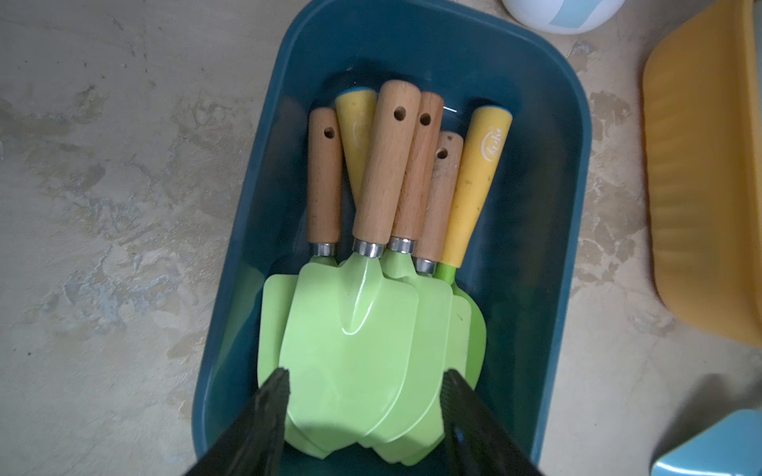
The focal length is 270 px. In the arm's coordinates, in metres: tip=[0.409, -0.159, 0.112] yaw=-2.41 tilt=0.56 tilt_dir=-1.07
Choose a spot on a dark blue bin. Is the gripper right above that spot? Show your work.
Dark blue bin: at (469, 56)
Where the gripper would land: (356, 334)
Offset right in the image: about 0.064 m
Offset up in the image: about 0.149 m
Image right, in the arm's axes = (cos(yaw), sin(yaw)) = (cos(-2.41), sin(-2.41)) = (-0.744, -0.668)
Image up, in the arm's axes = (-sin(yaw), cos(yaw)) = (0.668, -0.744)
Move = offset right * image right + offset up * image up = 0.064 * (-0.744, -0.668) + 0.149 * (0.668, -0.744) = (0.052, -0.154) m
Goal = tip + move = (0.409, -0.159) + (0.052, -0.154) = (0.461, -0.313) m
Length of the move = sqrt(0.052^2 + (-0.154)^2) = 0.163 m
Lined up (within 0.02 m)? 0.163 >= 0.02, so no
